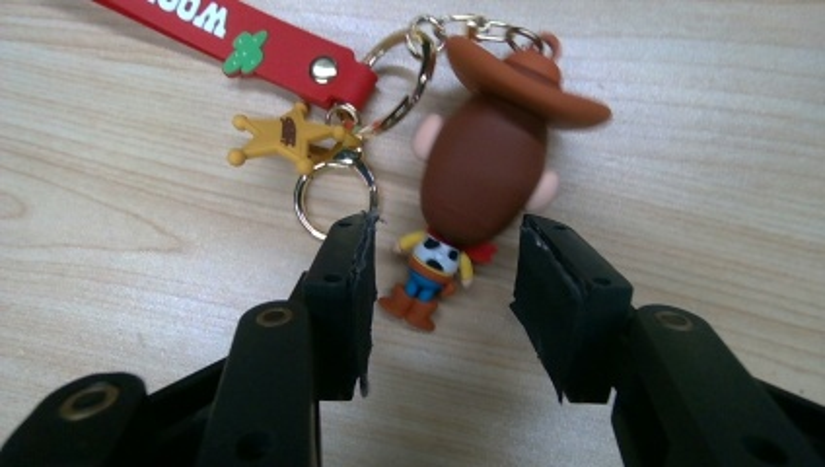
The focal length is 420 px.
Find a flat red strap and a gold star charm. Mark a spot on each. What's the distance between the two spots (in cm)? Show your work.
Flat red strap: at (290, 57), depth ~ 11.3 cm
Gold star charm: at (286, 135), depth ~ 10.9 cm
Offset across the image ~ 2.2 cm
Depth offset = 11.3 - 10.9 = 0.4 cm
Straight-line distance = sqrt(offset across the image**2 + depth offset**2) = sqrt(2.2**2 + 0.4**2) = 2.2 cm
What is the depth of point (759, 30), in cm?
11.5
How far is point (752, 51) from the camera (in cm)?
11.5
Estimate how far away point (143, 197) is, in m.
0.121
